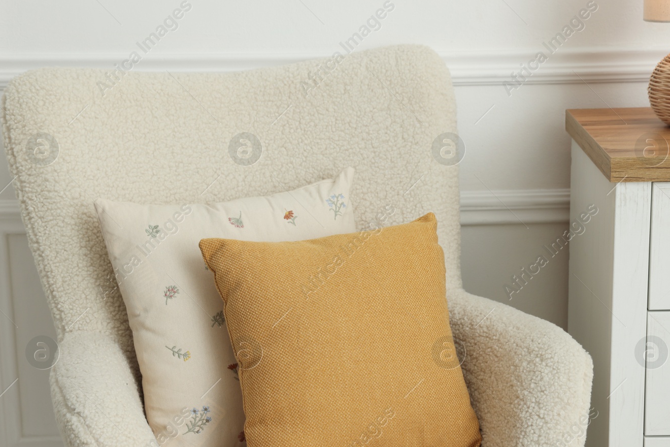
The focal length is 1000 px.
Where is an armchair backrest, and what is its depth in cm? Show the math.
Pixel: (198, 160)
Opposite edges: (16, 186), (455, 118)
Size in the image = √((455 − 16)² + (186 − 118)²) = 444 px
Physical size ≈ 78.3 cm
Depth = focal length × physical size / size in the image = 1000 × 78.3 / 444 = 176.4 cm
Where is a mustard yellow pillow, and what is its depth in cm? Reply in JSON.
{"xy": [344, 352], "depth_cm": 151.7}
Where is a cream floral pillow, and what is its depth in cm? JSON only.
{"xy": [198, 309], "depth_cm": 159.2}
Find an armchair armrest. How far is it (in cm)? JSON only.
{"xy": [523, 390], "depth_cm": 154.7}
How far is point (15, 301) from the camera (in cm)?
205.1
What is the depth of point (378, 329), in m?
1.543
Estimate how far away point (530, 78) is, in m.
1.980
